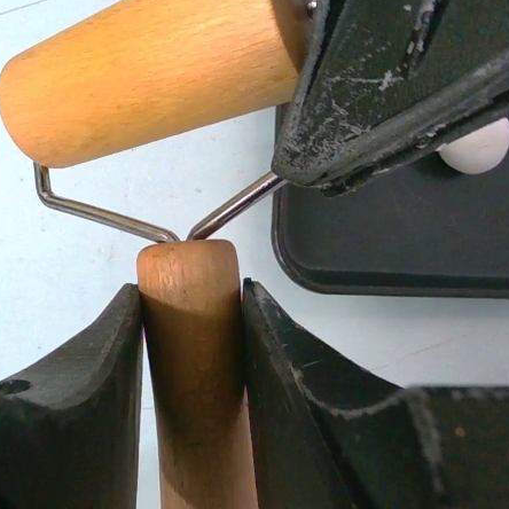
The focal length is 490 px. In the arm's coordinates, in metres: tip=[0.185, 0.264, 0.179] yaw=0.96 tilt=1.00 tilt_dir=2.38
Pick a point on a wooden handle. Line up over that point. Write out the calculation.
Wooden handle: at (185, 56)
Going straight down, the gripper lands at: (196, 292)
Gap right in the picture ≈ -0.011 m
Gap up in the picture ≈ 0.057 m
Picture right, in the arm's axes = (cos(yaw), sin(yaw)) = (cos(0.96), sin(0.96)) = (0.574, 0.819)
Picture up, in the arm's axes = (-sin(yaw), cos(yaw)) = (-0.819, 0.574)
Move = gap right × picture right + gap up × picture up = -0.011 × (0.574, 0.819) + 0.057 × (-0.819, 0.574) = (-0.053, 0.024) m
Target = tip + move = (0.185, 0.264) + (-0.053, 0.024) = (0.132, 0.288) m
Length of the move = √((-0.053)² + 0.024²) = 0.058 m
Lined up to begin with (within 0.02 m)? 0.058 ≥ 0.02, so no
